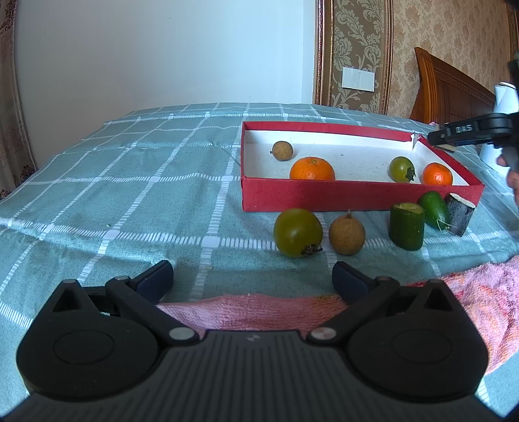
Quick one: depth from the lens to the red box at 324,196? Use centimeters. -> Its depth is about 20.4 cm.
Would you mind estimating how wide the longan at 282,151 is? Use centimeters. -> About 2.8 cm.
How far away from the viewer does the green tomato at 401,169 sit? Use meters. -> That's 0.252 m.
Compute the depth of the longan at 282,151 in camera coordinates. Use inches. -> The depth is 11.5 in.
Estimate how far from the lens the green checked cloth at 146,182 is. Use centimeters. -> That's 26.4 cm.
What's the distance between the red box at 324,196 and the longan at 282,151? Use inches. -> It's about 4.3 in.
